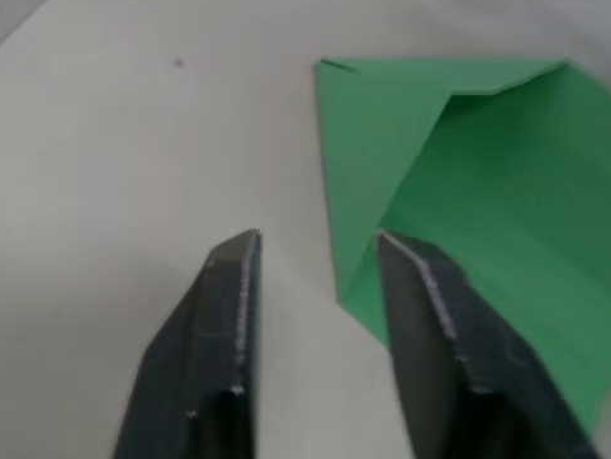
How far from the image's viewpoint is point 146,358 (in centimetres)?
6.5

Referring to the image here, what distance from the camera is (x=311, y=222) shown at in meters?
0.180

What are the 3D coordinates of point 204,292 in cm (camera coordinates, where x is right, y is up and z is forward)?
(-1.4, -0.9, 7.1)

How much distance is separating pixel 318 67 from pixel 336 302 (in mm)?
106

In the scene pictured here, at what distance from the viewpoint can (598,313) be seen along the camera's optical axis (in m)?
0.200

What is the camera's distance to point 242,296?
70mm

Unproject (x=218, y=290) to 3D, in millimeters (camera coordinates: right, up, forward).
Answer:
(-12, -9, 71)

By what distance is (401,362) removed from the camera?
0.084m

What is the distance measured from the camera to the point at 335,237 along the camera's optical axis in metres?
0.175

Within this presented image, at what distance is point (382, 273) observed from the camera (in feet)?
0.326

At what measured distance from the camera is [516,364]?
0.064m

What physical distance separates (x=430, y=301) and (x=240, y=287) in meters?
0.027

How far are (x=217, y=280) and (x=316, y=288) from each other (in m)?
0.097

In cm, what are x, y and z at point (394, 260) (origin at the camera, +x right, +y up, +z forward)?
(1.5, -0.5, 8.8)

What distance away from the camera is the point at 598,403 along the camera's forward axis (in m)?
0.183
